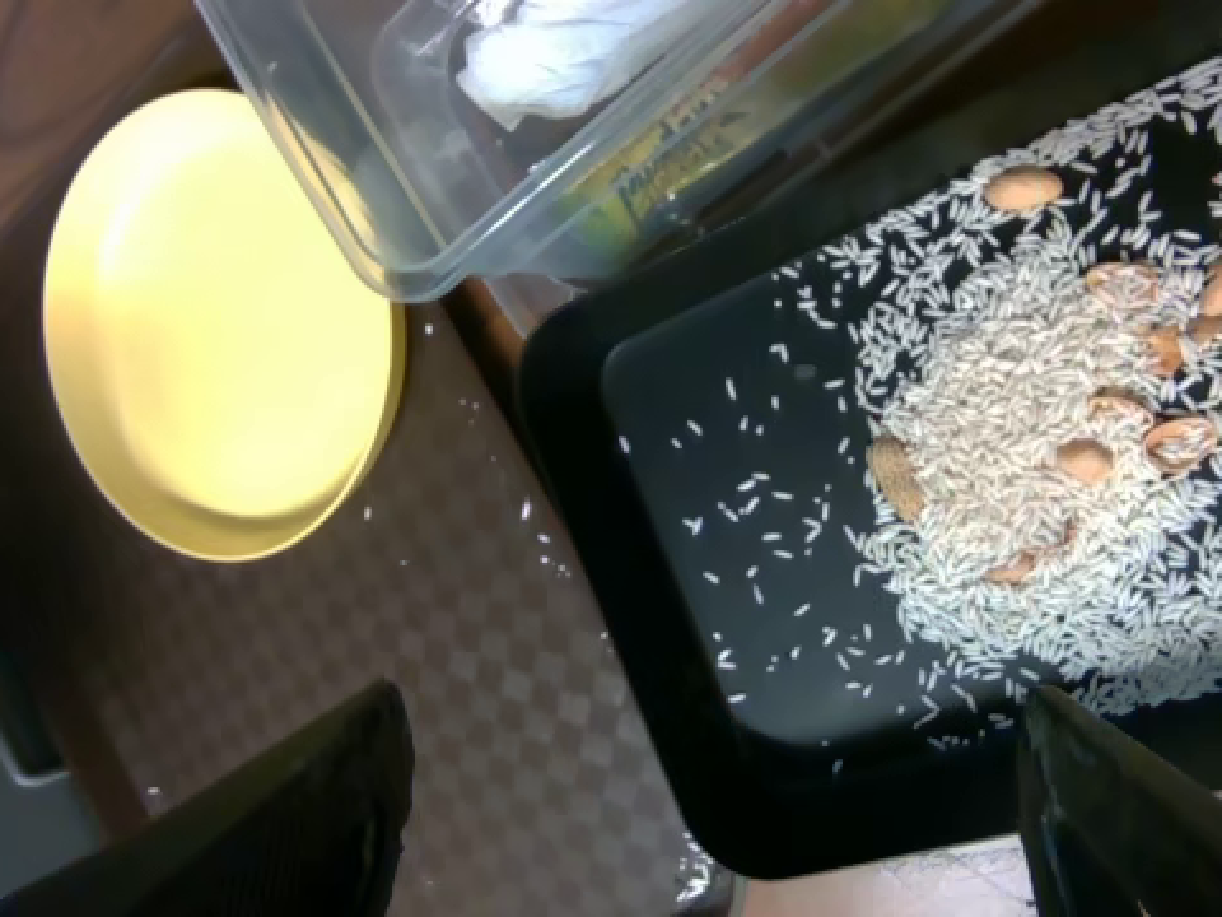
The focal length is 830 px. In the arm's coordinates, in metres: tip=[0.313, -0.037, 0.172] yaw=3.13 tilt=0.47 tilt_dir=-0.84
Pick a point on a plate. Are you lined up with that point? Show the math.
Plate: pixel (220, 334)
Spot straight below the gripper: (889, 520)
Gap right in the image ≈ -0.278 m
Gap up in the image ≈ 0.062 m
Image right, in the arm's axes = (cos(yaw), sin(yaw)) = (cos(3.13), sin(3.13)) = (-1.000, 0.012)
Image up, in the arm's axes = (-sin(yaw), cos(yaw)) = (-0.012, -1.000)
Move = gap right · image right + gap up · image up = -0.278 · (-1.000, 0.012) + 0.062 · (-0.012, -1.000) = (0.277, -0.065) m
New position = tip + move = (0.313, -0.037) + (0.277, -0.065) = (0.590, -0.102) m
Length of the move = √(0.277² + (-0.065)²) = 0.285 m
Lined up (within 0.02 m)? 0.285 ≥ 0.02, so no
